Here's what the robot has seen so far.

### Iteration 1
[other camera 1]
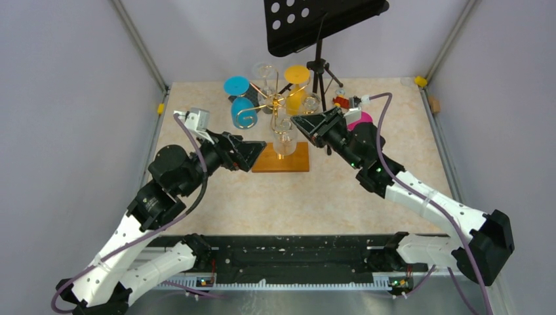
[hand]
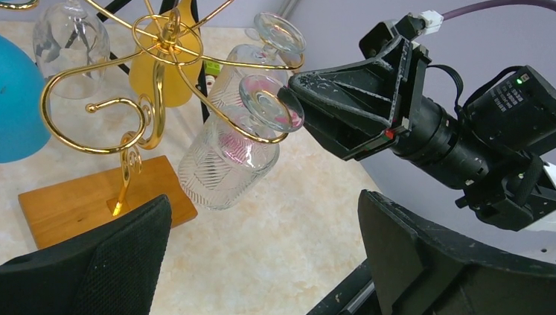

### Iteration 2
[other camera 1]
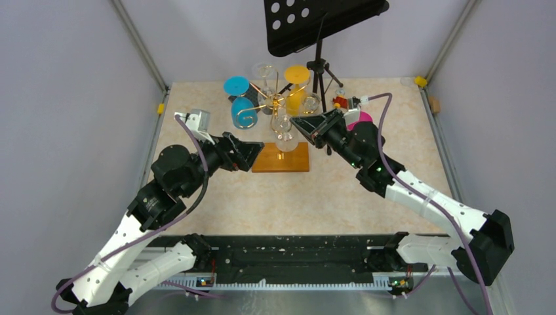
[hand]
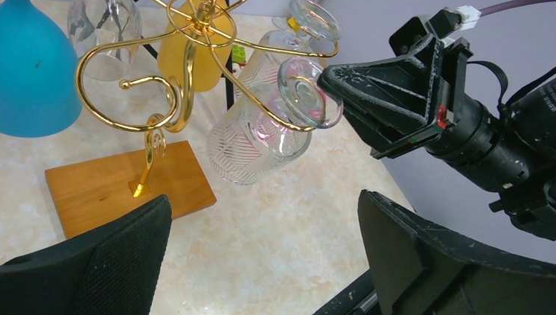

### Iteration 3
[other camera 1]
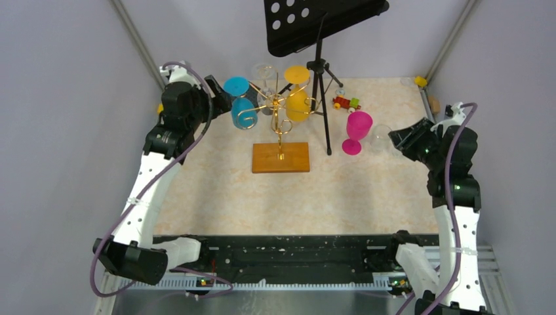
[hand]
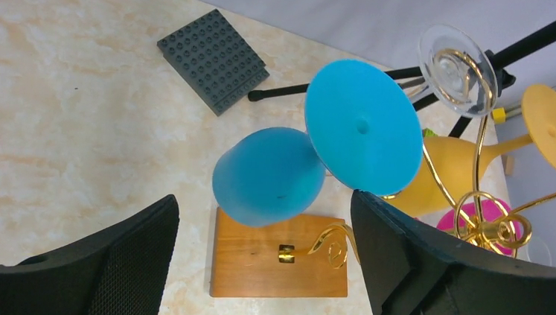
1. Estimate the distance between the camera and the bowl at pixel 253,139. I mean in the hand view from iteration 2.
approximately 0.242 m
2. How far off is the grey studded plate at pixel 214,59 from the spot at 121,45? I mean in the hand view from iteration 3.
approximately 0.138 m
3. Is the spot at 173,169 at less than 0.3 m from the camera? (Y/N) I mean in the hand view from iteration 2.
N
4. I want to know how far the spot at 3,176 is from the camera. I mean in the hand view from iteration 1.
approximately 0.421 m
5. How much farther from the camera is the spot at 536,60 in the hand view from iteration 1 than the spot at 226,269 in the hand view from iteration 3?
0.199 m
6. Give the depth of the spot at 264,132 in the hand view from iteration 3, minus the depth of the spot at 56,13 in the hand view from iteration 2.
-0.318 m
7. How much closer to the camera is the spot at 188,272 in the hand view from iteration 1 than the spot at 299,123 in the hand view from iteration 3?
0.090 m
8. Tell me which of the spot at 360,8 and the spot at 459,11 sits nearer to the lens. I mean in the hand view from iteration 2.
the spot at 459,11
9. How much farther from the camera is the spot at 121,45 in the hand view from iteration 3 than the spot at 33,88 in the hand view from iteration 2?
0.244 m
